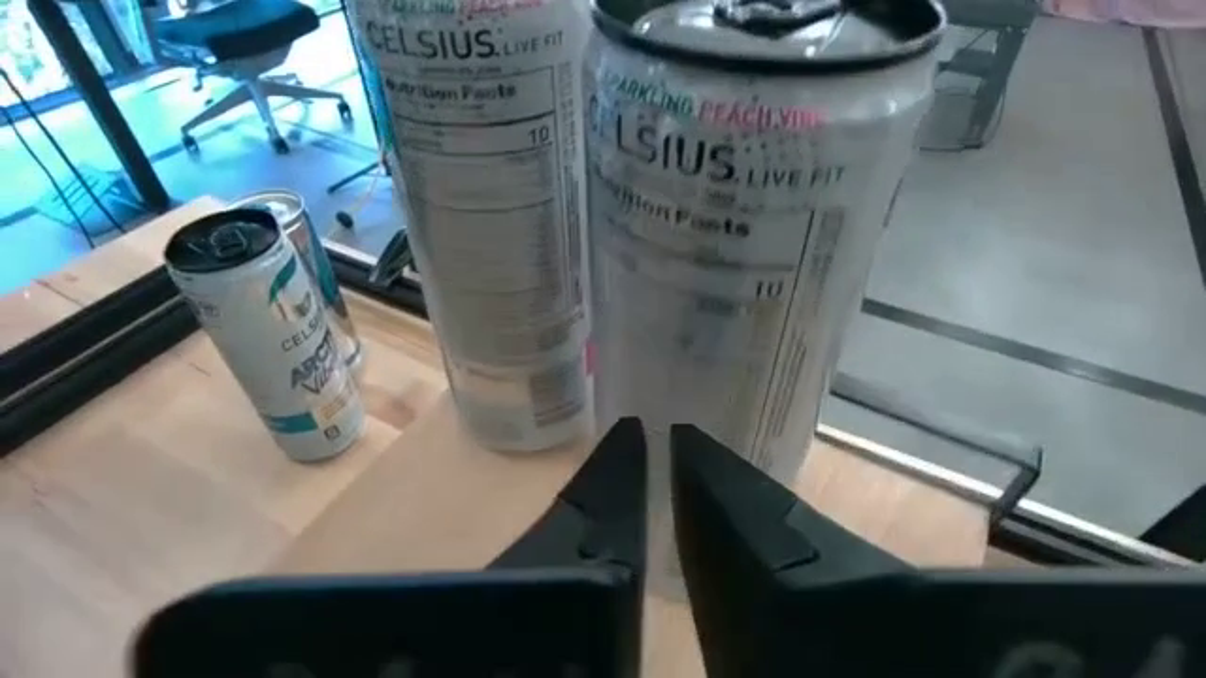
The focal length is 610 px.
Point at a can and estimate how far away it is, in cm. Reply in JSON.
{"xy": [236, 270], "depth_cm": 29.7}
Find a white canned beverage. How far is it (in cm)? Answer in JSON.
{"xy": [475, 64], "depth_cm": 12.8}
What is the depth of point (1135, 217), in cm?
221.6
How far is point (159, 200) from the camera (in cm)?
224.0
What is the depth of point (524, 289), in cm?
17.2
